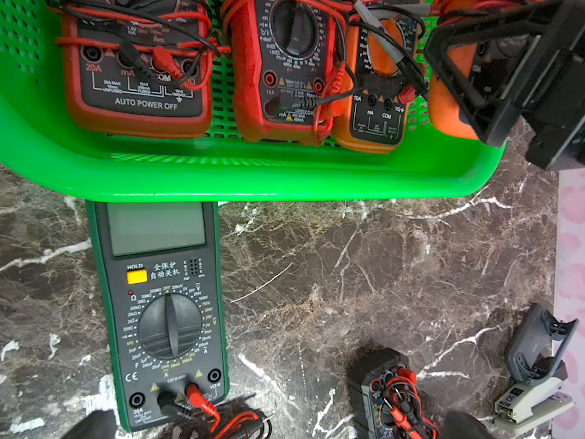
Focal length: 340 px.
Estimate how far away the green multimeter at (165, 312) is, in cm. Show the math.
Real size ≈ 7.8 cm
Opposite edges: (106, 317), (222, 309)
Size in the image = √((222 − 106)² + (317 − 309)²) = 116 px
Distance = focal length × real size / size in the image = 340 × 7.8 / 116 = 22.9 cm
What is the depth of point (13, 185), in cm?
21.9
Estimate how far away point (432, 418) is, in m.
0.418
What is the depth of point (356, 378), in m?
0.337
